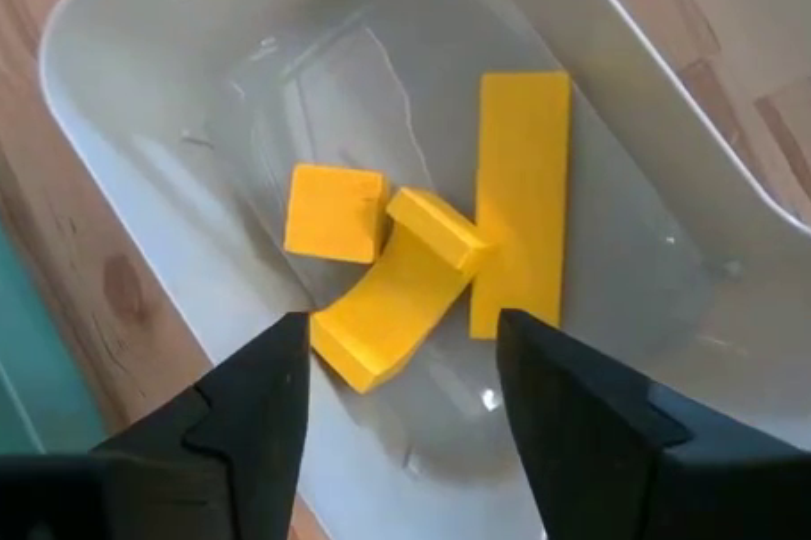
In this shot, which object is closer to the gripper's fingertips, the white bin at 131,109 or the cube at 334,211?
The cube

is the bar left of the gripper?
Nope

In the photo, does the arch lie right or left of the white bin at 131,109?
Right

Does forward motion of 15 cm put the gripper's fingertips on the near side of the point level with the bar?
Nope

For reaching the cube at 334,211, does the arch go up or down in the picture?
Up

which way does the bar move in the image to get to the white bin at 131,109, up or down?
Up

